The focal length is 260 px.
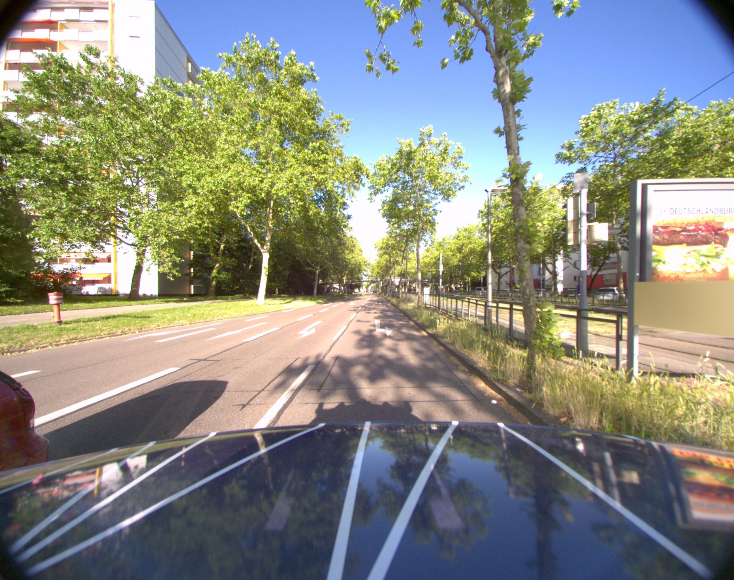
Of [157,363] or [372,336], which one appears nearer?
[157,363]

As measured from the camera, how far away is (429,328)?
31.7ft

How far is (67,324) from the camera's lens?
10383 mm

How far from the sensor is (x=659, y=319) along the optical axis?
3.16m

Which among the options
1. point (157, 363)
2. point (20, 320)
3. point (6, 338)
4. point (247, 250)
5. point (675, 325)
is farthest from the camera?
point (247, 250)

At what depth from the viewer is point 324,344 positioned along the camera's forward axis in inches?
324

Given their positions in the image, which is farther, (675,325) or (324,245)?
(324,245)

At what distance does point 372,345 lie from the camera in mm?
7888

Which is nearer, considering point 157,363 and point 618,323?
point 618,323

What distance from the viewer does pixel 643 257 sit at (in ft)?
10.5

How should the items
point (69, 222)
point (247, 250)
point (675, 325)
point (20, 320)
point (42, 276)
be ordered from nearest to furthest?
1. point (675, 325)
2. point (20, 320)
3. point (69, 222)
4. point (42, 276)
5. point (247, 250)

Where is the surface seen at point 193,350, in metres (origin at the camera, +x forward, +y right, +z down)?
(7.96, -5.41, 1.79)

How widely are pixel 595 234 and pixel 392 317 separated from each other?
1097cm

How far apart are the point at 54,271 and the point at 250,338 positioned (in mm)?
14914

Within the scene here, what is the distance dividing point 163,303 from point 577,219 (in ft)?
84.8

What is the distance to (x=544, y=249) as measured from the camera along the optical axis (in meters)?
4.13

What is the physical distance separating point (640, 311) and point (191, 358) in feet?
30.0

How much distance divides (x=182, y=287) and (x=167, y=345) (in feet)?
125

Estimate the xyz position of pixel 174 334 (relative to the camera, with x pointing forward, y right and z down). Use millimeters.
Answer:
(10781, -8093, 1749)

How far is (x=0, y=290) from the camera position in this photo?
12768 mm

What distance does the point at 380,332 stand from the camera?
404 inches

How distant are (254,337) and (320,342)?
121 inches

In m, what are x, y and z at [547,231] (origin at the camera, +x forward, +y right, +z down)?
(4.24, 2.94, -1.01)
